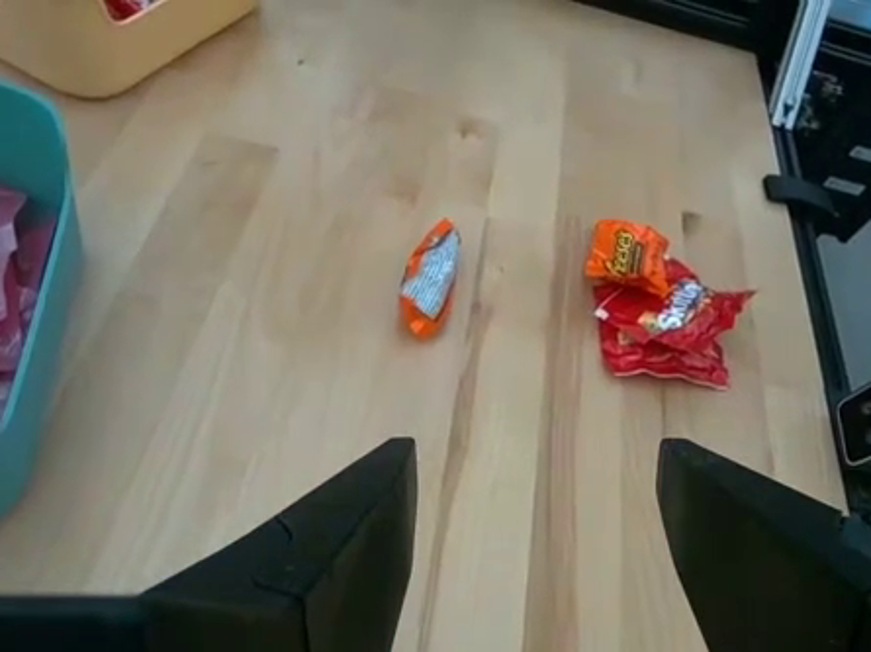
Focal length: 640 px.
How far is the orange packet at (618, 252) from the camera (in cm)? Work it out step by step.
Real size ≈ 4.6 cm
Edge pixels: (591, 246), (662, 262)
Size in the image = sqrt((662 - 591)^2 + (262 - 246)^2) = 73 px
Depth = focal length * real size / size in the image = 640 * 4.6 / 73 = 40.3 cm
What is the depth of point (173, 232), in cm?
36.6
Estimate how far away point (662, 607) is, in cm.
31.2
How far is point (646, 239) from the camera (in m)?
0.418
